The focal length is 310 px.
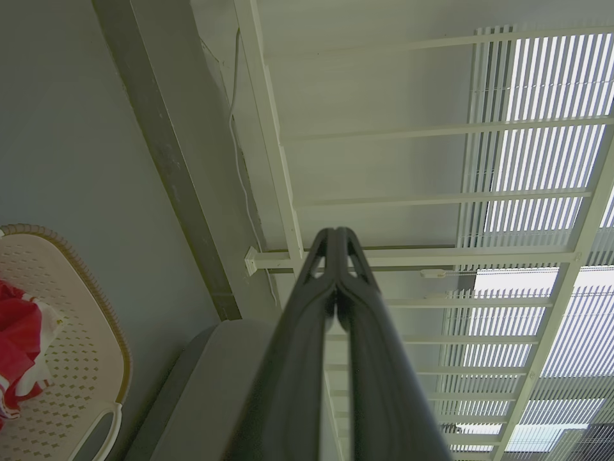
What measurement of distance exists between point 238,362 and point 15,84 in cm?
58.5

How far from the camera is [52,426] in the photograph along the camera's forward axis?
1.299ft

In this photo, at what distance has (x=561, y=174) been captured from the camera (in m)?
0.814

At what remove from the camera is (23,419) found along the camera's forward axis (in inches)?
15.76

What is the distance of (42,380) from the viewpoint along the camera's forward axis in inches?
17.08

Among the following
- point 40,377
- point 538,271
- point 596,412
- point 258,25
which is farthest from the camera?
point 596,412

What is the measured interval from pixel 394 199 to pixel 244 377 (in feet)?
1.811

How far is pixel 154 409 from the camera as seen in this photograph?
2.020 ft

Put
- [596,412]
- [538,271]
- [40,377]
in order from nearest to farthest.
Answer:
[40,377] → [538,271] → [596,412]

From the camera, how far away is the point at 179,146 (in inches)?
26.46

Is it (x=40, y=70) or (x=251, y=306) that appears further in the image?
(x=251, y=306)

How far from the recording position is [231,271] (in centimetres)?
89.9

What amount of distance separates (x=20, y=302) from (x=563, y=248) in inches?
46.59

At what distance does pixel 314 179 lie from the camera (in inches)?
42.96

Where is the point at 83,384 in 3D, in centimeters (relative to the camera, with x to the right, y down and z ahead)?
(-30.9, 21.3, 43.8)

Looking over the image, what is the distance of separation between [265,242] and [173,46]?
2.359 ft

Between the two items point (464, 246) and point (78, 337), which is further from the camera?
point (464, 246)

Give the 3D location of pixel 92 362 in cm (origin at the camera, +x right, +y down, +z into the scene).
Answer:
(-30.1, 18.6, 44.6)

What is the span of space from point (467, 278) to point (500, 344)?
319 mm

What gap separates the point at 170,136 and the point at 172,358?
1.653 feet

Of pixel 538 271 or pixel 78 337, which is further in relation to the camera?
pixel 538 271

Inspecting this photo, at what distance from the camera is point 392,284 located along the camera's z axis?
1200 millimetres

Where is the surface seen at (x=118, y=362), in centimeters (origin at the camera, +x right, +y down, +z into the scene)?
(-26.2, 18.3, 44.2)
